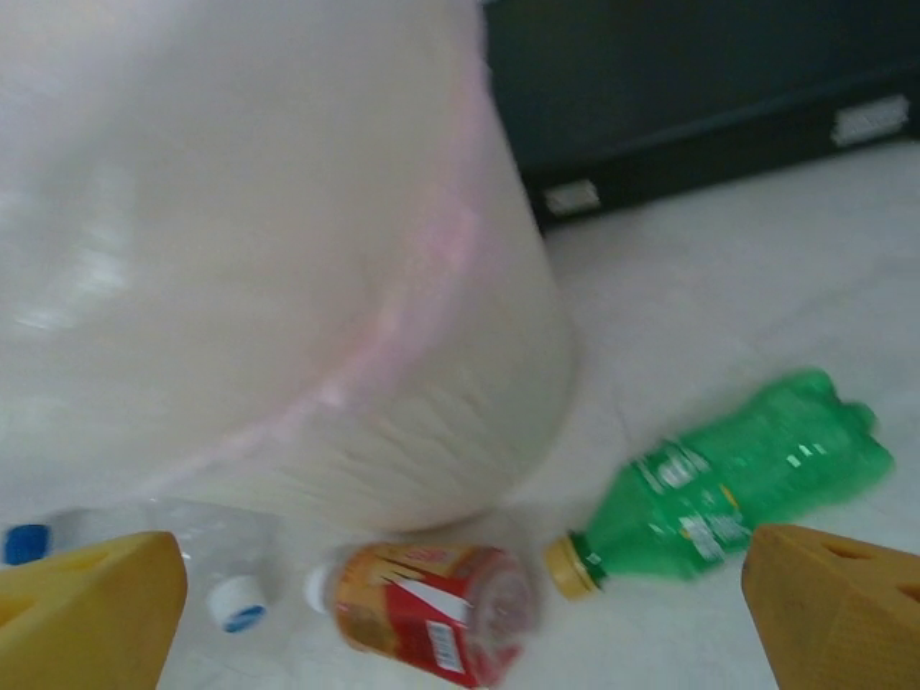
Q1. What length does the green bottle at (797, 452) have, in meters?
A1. It comes to about 0.159 meters.

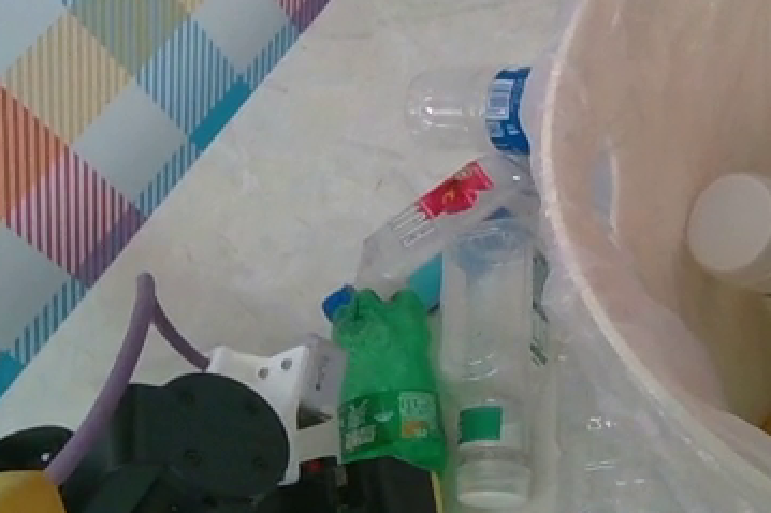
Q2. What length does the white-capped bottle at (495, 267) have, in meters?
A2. It comes to about 0.171 meters.

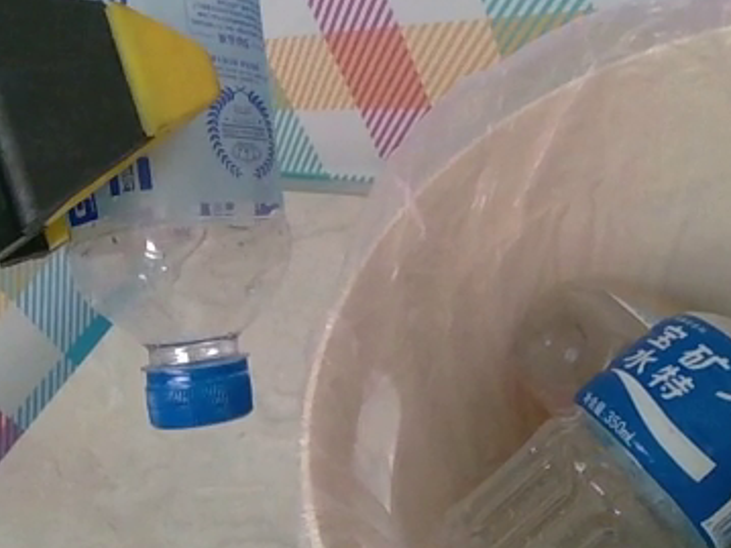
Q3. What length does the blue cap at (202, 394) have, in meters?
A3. It comes to about 0.032 meters.

